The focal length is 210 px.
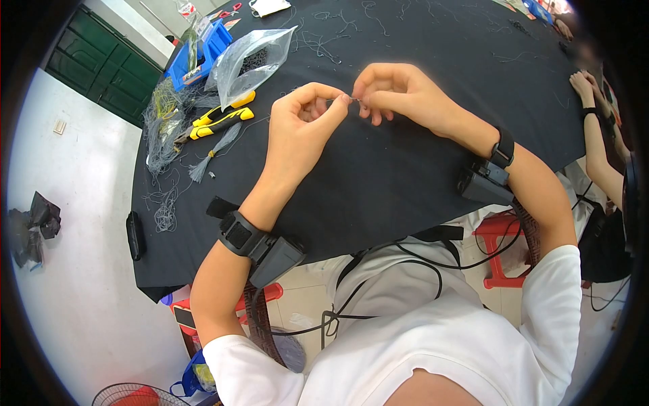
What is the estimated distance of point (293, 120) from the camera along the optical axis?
17.6 centimetres

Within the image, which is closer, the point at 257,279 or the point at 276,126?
the point at 276,126

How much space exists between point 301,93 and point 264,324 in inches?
13.66

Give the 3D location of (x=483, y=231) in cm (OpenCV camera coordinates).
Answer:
(72.0, 12.2, 72.0)

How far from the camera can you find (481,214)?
66.5 centimetres

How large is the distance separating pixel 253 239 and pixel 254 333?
8.53 inches

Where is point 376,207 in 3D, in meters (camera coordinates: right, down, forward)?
(0.057, 0.004, 0.222)

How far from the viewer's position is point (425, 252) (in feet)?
1.16

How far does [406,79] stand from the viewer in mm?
167

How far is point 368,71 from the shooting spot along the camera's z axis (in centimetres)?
18.2

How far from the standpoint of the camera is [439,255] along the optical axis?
1.150ft

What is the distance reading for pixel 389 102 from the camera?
170 millimetres

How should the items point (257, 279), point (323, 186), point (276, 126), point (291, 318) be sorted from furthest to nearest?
point (291, 318) → point (323, 186) → point (257, 279) → point (276, 126)

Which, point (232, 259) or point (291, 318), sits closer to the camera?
point (232, 259)

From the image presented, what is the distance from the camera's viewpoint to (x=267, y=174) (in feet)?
0.60

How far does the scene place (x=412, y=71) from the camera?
0.16m

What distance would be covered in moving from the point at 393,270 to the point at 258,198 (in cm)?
27.4

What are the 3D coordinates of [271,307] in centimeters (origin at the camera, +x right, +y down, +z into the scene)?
(-28.7, 56.0, 99.4)

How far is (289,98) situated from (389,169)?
5.25 inches

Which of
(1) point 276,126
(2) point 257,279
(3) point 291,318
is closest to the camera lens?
(1) point 276,126

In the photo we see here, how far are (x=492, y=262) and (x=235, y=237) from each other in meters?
0.99

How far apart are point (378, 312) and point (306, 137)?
28.3 centimetres

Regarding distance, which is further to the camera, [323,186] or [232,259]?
[323,186]
